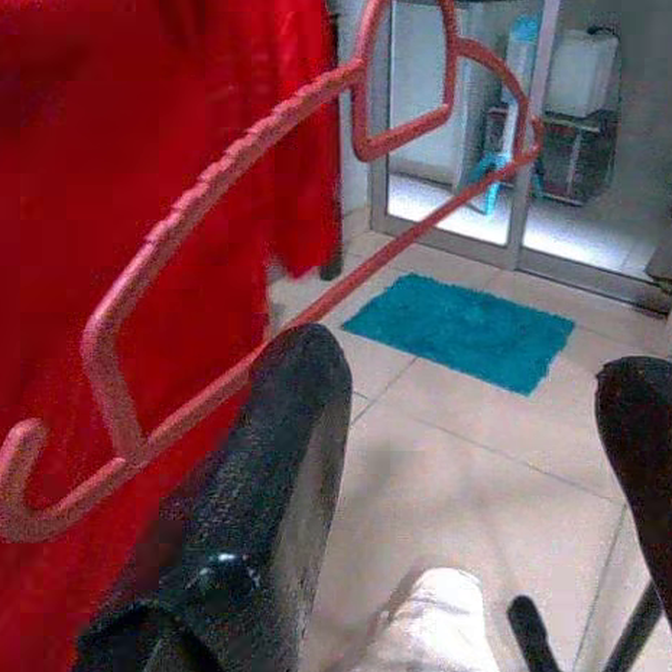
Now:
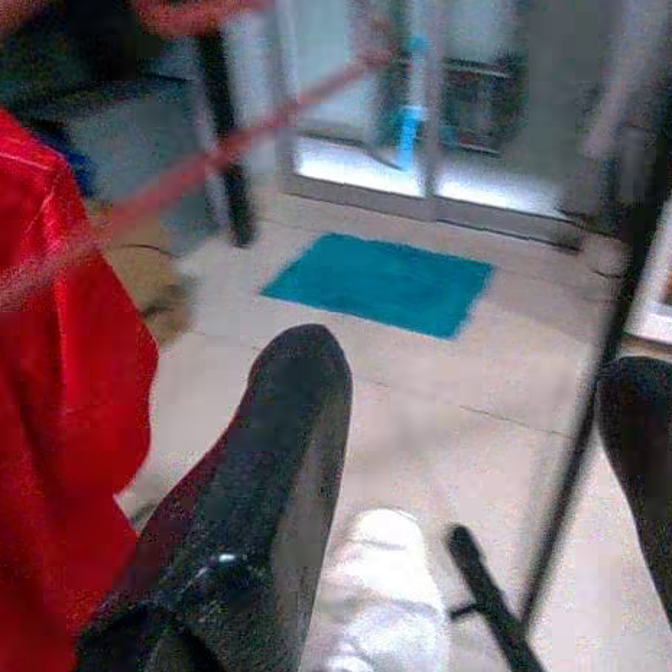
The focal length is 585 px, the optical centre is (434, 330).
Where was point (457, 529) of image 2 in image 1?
[523, 602]
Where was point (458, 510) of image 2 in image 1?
[525, 581]
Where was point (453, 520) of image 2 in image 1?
[519, 592]
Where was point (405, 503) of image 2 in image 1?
[470, 565]
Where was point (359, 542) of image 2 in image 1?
[420, 600]
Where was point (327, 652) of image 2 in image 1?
out of view
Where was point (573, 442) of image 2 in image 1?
hidden
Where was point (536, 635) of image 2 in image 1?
out of view
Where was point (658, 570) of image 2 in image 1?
on the gripper
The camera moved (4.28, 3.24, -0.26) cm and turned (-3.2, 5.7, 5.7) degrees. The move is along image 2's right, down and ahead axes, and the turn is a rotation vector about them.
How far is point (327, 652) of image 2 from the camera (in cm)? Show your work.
Match in image 1: out of view, so can't triangulate
Estimated depth ≈ 64.4 cm
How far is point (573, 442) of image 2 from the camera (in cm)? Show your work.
Match in image 1: hidden, so can't triangulate
Estimated depth ≈ 53.1 cm
